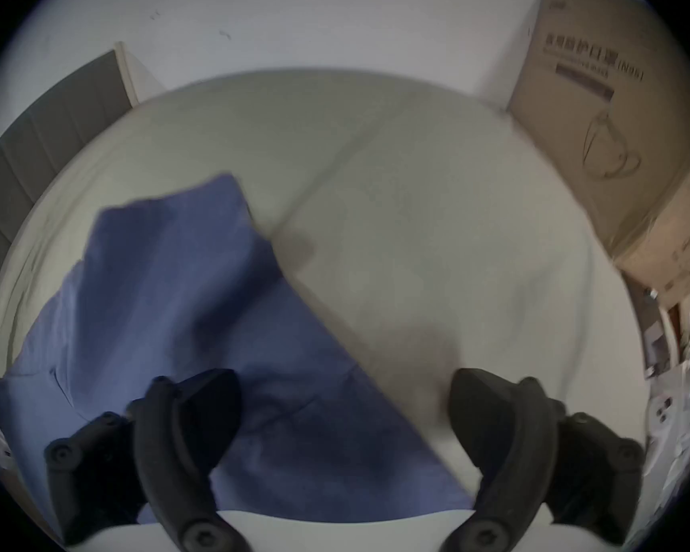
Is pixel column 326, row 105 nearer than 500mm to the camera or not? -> yes
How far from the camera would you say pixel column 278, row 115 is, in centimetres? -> ~20.1cm
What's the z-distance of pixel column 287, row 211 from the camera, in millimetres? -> ~128mm
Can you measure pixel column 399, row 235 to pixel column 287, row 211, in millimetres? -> ~67mm
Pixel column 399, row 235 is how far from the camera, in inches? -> ~4.9in
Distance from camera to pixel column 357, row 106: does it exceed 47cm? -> no
